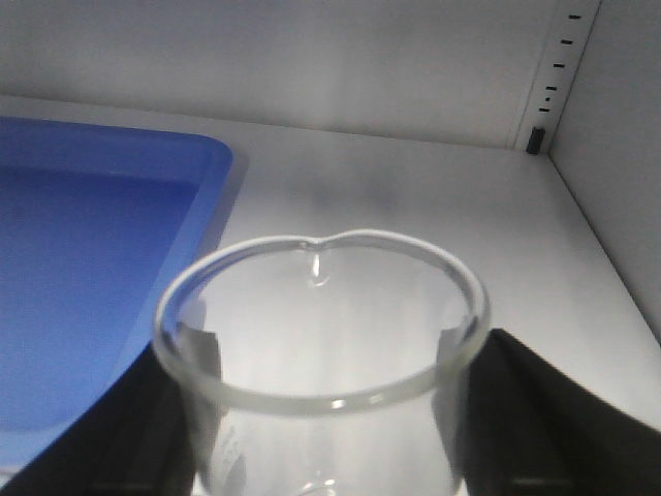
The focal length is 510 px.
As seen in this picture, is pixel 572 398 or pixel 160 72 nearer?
pixel 572 398

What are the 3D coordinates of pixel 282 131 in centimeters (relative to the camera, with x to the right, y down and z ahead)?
(-4.5, -9.4, 48.2)

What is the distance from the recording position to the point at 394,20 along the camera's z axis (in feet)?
1.457

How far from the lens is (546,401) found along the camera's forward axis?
0.253ft

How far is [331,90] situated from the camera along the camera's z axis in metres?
0.481

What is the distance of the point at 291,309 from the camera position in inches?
4.71

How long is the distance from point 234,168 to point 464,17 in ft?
0.767

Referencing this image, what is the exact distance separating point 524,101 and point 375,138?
0.139 meters

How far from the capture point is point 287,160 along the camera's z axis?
0.435 meters

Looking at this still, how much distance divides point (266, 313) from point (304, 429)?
0.141 ft

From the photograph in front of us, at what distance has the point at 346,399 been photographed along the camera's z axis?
0.074 m

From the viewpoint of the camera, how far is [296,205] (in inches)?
14.95

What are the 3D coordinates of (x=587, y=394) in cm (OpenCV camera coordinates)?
(3.8, 2.4, 7.7)

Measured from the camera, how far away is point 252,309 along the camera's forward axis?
11.4 cm

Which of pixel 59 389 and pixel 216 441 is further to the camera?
pixel 59 389

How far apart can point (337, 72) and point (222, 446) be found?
0.428 m

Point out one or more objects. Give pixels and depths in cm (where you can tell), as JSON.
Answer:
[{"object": "beaker", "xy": [328, 399]}, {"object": "blue tray", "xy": [84, 269], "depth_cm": 29.9}]

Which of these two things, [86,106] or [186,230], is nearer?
[186,230]
